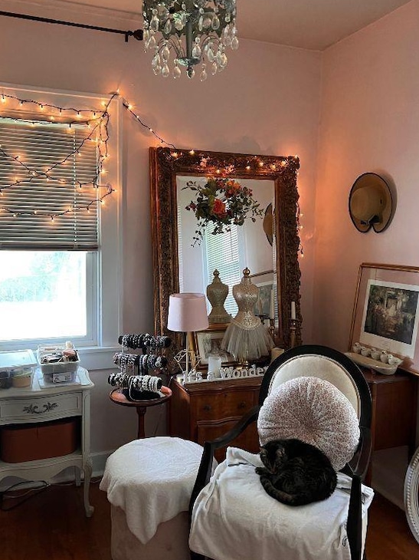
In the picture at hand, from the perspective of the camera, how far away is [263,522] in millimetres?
1942

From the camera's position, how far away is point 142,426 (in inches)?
111

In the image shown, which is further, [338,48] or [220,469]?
[338,48]

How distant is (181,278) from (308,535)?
66.3 inches

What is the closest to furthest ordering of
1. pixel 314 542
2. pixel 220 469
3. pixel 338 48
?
1. pixel 314 542
2. pixel 220 469
3. pixel 338 48

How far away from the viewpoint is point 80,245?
2977 millimetres

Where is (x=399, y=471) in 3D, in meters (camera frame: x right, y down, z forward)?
(1.12, 1.13, 2.99)

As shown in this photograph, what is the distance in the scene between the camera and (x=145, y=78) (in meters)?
3.05

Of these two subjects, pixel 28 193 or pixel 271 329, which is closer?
pixel 28 193

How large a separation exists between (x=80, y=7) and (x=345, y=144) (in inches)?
72.9

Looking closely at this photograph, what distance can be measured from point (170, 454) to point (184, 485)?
230 mm

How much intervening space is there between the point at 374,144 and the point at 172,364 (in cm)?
185

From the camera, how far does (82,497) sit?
2915 mm

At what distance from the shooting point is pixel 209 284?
319 cm

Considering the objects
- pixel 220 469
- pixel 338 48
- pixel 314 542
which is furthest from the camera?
pixel 338 48

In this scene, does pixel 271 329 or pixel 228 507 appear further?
pixel 271 329

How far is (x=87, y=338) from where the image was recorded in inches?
122

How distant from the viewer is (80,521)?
2.68 m

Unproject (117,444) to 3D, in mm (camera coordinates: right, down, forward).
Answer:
(-589, 1051, 3178)

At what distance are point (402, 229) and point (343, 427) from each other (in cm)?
127

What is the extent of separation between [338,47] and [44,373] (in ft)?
9.18

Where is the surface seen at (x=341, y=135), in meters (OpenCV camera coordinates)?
(0.89, -0.98, 3.37)

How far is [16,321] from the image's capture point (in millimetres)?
2942
